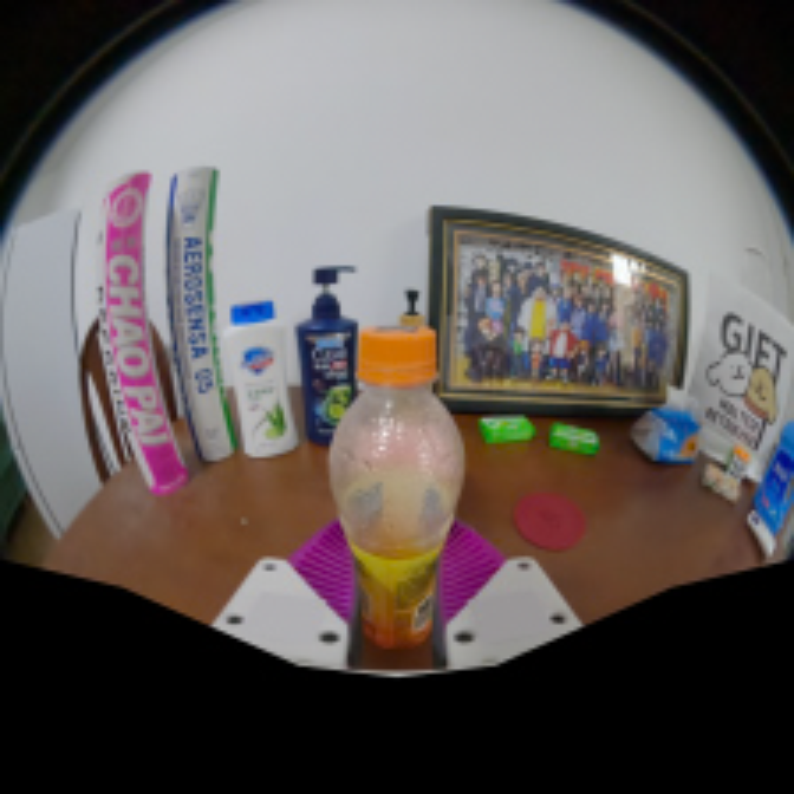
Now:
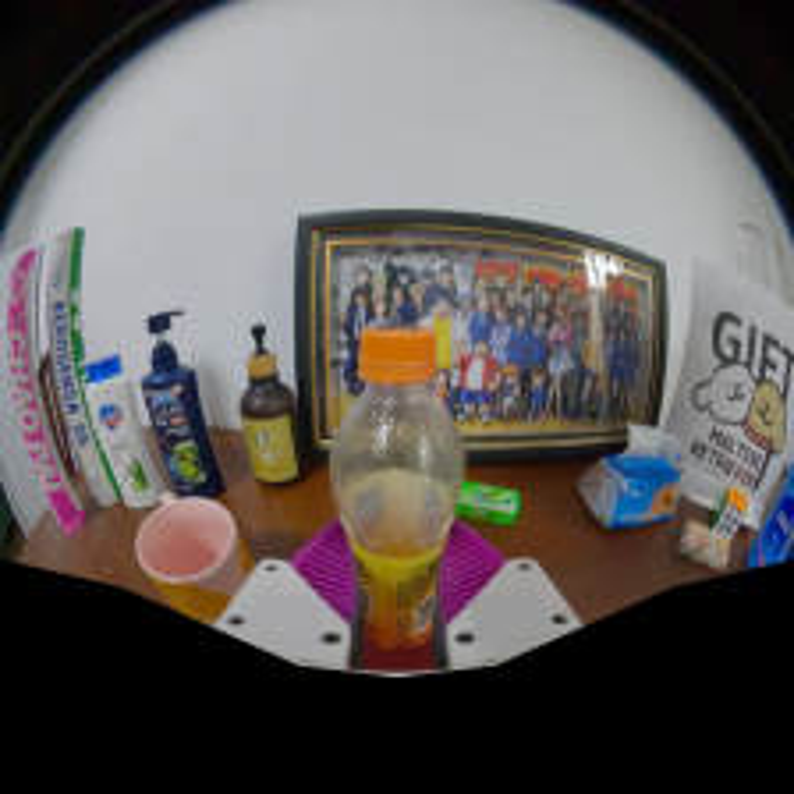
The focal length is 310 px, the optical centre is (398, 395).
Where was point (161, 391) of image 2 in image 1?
[323, 337]
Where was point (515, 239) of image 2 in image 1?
[588, 247]
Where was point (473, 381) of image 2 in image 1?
[558, 350]
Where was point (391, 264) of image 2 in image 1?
[501, 255]
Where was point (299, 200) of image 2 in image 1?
[419, 191]
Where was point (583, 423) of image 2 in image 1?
[628, 390]
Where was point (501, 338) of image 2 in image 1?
[578, 320]
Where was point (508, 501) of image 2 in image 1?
[590, 437]
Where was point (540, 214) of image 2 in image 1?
[601, 227]
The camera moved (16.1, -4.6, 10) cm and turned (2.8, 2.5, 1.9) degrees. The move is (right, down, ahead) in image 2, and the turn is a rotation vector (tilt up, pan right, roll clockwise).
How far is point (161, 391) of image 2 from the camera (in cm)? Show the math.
Match in image 1: (323, 337)
Lens distortion: too large to triangulate
Depth by eye ≈ 27.2 cm
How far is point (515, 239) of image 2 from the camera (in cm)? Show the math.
Match in image 1: (588, 247)
Lens distortion: too large to triangulate
Depth by eye ≈ 37.3 cm
